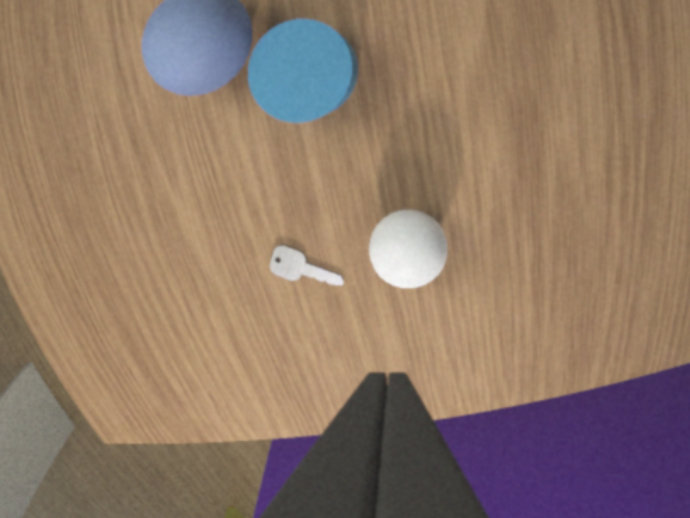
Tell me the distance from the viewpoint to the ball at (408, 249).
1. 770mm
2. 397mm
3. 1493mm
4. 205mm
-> 4
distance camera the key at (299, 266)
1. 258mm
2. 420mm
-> 1
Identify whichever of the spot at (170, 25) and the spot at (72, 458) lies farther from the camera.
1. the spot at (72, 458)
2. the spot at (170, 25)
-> 1
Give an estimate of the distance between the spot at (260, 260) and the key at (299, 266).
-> 27mm.
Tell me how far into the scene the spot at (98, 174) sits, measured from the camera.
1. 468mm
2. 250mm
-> 2
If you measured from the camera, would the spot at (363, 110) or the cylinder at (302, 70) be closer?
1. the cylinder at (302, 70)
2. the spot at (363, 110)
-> 1
